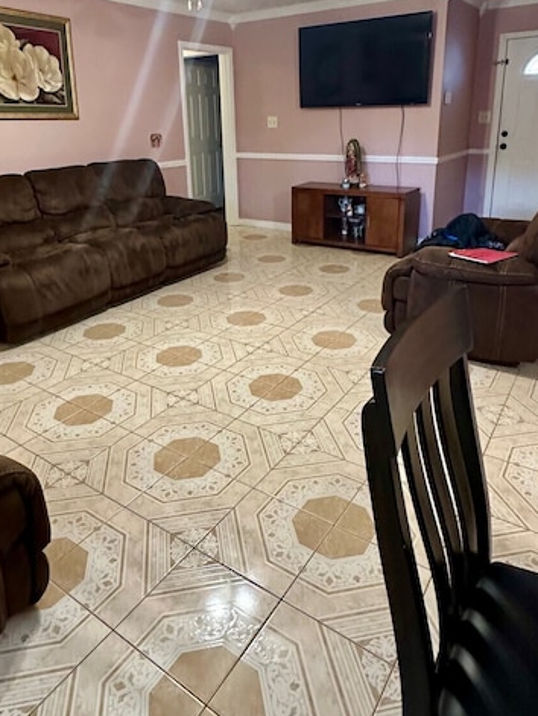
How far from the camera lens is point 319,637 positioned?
1.52m

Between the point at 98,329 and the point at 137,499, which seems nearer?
the point at 137,499

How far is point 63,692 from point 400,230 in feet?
13.4

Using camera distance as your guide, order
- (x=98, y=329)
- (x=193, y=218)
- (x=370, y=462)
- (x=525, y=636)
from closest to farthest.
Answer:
(x=370, y=462)
(x=525, y=636)
(x=98, y=329)
(x=193, y=218)

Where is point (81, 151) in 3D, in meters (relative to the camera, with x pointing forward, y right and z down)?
(4.06, -1.58, -1.76)

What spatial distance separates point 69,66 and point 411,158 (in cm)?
312

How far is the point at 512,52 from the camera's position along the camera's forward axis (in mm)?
4765

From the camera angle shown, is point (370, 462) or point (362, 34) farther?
point (362, 34)

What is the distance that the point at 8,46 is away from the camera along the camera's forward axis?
3.29 meters

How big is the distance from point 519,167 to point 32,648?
18.4 ft

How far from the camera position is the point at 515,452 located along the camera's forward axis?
219 centimetres

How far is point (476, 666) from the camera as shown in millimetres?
974

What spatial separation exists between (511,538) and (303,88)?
450 cm

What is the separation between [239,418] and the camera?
2399 millimetres

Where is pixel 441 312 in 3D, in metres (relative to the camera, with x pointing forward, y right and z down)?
(0.93, 0.30, -0.09)

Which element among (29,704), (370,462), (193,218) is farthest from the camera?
(193,218)

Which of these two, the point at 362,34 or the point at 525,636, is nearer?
the point at 525,636

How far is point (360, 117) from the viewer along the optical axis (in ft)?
15.6

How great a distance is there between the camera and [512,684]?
3.11ft

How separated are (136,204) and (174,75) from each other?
4.85ft

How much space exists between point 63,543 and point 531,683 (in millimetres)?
1380

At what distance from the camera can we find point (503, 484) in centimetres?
202

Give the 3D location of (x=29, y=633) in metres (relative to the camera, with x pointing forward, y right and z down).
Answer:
(1.53, -0.64, 0.71)
